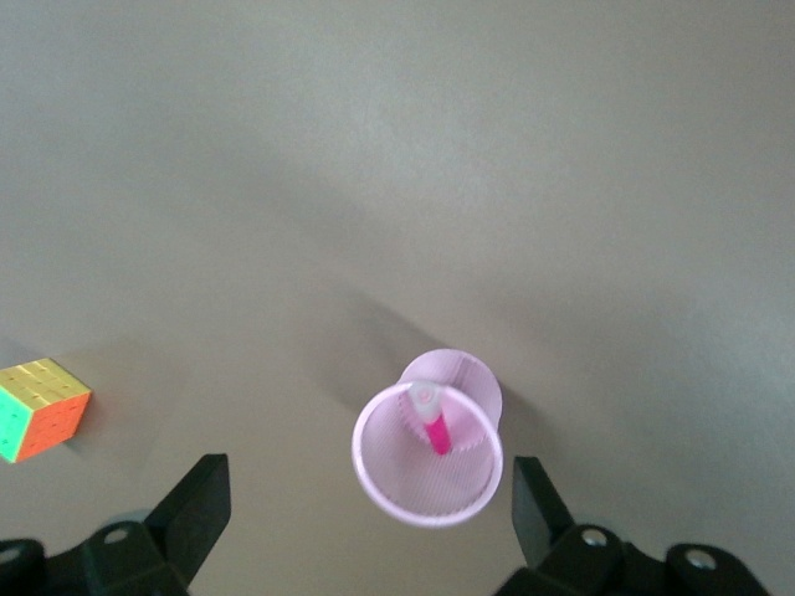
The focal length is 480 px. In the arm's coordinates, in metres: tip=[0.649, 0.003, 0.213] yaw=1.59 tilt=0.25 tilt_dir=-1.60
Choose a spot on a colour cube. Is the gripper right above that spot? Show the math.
Colour cube: pixel (44, 404)
Spot straight below the gripper: (431, 400)
Error right in the image ≈ -0.356 m
Error up in the image ≈ -0.038 m
Image right, in the arm's axes = (cos(yaw), sin(yaw)) = (cos(1.59), sin(1.59)) = (-0.019, 1.000)
Image up, in the arm's axes = (-sin(yaw), cos(yaw)) = (-1.000, -0.019)
Move = error right * image right + error up * image up = -0.356 * (-0.019, 1.000) + (-0.038) * (-1.000, -0.019) = (0.045, -0.355) m
New position = tip + move = (0.649, 0.003) + (0.045, -0.355) = (0.694, -0.352) m
Length of the move = sqrt(0.045^2 + (-0.355)^2) = 0.358 m
Lined up (within 0.02 m)? 0.358 >= 0.02, so no
